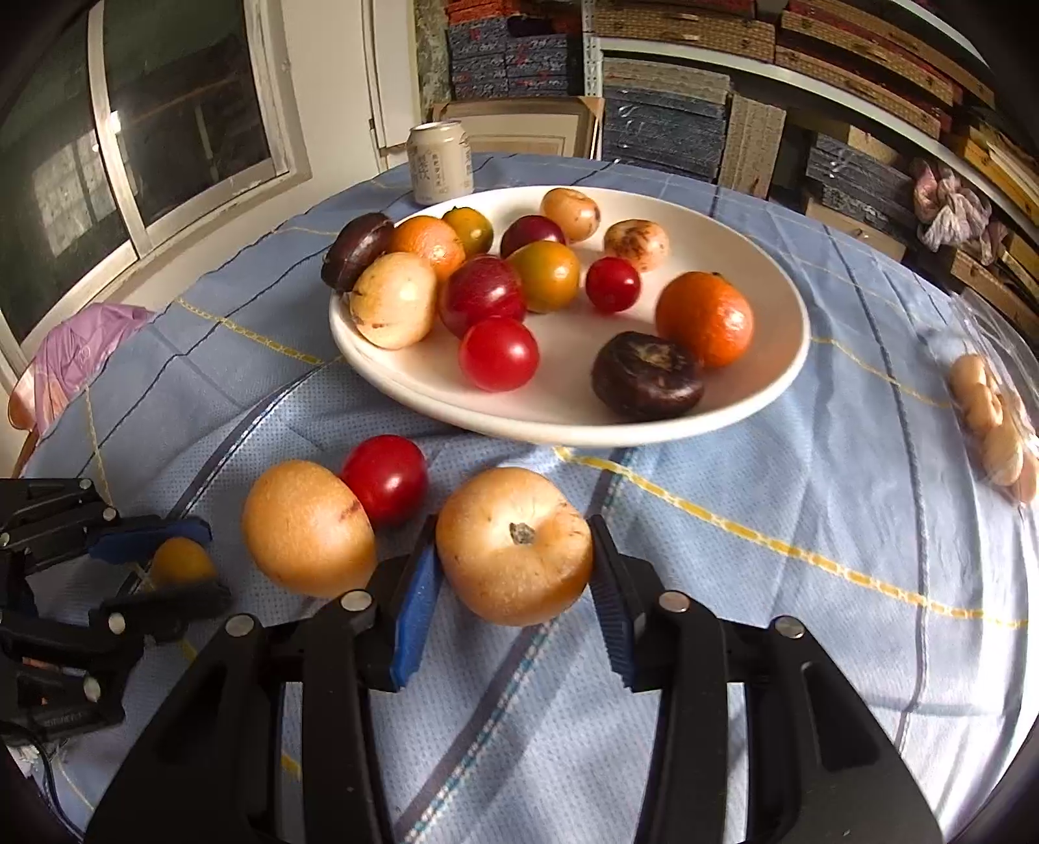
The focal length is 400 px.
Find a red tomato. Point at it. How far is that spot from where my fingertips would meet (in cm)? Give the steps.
Where the fingertips would meet: at (517, 536), depth ≈ 12.9 cm
Red tomato: at (499, 356), depth ≈ 14.9 cm
Forward = object depth − fingertip depth = 14.9 − 12.9 = 2.0 cm
Right of the fingertips ≈ -0.6 cm
Down from the fingertips ≈ -6.3 cm
Total distance = √(forward² + right² + down²) = √(2.0² + (-0.6)² + (-6.3)²) = 6.6 cm
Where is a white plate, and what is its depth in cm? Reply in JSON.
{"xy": [553, 408], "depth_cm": 15.8}
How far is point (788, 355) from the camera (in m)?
0.14
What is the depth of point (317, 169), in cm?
100.0
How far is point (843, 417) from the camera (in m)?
0.16
